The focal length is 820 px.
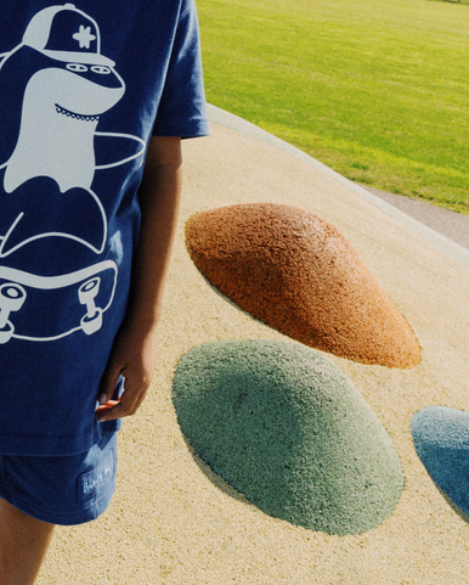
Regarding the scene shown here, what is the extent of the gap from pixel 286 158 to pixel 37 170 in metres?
5.08

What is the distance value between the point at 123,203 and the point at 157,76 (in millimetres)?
248

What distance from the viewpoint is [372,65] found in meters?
20.4

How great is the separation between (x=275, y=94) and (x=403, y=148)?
3.04 meters

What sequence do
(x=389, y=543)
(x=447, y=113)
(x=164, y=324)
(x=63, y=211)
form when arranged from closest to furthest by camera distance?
(x=63, y=211) < (x=389, y=543) < (x=164, y=324) < (x=447, y=113)

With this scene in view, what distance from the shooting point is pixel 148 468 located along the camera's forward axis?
276 centimetres

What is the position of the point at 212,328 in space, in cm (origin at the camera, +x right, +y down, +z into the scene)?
(-10, 15, 349)

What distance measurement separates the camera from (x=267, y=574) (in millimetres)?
2517

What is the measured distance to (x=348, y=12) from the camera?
36.2 m

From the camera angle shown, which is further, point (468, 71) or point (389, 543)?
point (468, 71)

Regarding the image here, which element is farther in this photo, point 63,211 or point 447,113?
point 447,113

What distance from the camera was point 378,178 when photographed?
1009 centimetres

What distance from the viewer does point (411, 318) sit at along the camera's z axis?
4.22 m

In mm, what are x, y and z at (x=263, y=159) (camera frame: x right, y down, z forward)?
(215, -1000, 6085)

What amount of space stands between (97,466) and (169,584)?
2.86ft

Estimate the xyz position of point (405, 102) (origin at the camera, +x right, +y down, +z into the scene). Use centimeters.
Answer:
(341, -379, 1612)

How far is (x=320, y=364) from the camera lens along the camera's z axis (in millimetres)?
3206

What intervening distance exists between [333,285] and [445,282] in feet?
4.17

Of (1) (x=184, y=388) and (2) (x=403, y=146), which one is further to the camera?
(2) (x=403, y=146)

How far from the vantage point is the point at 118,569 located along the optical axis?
239 centimetres

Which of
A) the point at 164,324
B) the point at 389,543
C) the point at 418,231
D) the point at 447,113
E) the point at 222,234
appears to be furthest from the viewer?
the point at 447,113

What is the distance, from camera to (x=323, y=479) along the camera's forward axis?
9.31 ft

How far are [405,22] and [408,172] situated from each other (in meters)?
27.8
